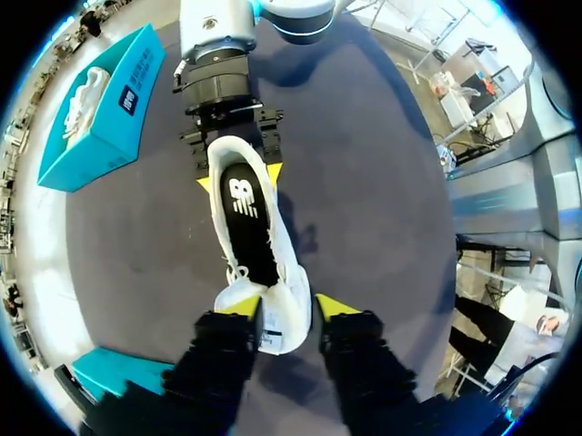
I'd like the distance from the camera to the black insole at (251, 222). 0.253 m, roughly.
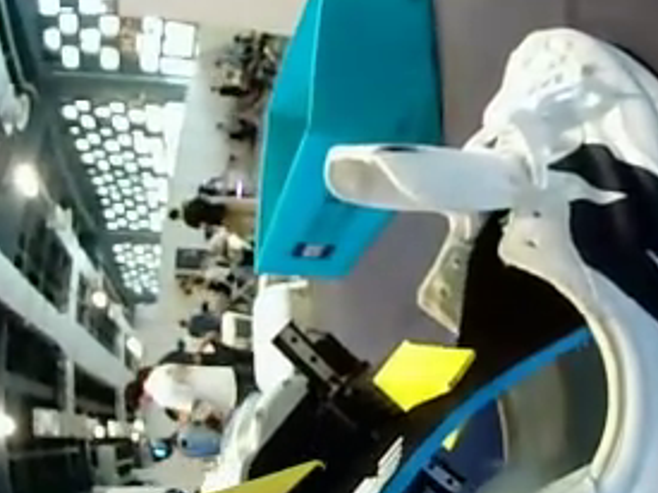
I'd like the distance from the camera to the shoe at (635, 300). 0.163 m, roughly.
